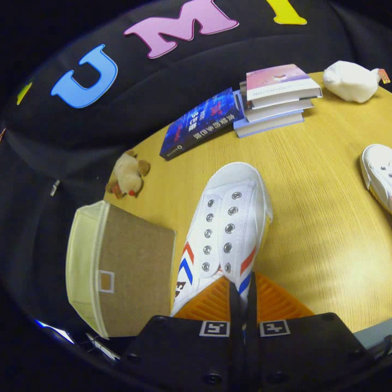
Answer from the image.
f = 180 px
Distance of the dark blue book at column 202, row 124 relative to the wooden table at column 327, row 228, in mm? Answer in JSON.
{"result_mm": 385}
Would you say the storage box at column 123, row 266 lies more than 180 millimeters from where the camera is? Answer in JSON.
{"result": true}
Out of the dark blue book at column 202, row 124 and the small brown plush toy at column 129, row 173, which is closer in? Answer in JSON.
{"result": "dark blue book"}
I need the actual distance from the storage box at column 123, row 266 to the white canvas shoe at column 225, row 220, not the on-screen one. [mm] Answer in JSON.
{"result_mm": 199}
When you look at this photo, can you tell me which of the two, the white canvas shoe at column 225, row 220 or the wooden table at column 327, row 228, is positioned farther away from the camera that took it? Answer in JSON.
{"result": "wooden table"}
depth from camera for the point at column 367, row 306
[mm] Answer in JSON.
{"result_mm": 104}
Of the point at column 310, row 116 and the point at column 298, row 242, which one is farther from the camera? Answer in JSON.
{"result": "point at column 310, row 116"}
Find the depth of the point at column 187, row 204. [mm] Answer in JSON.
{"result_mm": 393}
